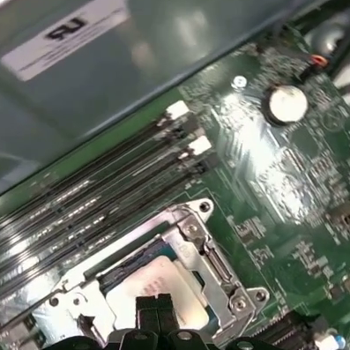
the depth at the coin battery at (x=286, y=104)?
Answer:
18.2 centimetres
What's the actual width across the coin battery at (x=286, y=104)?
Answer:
2.2 centimetres
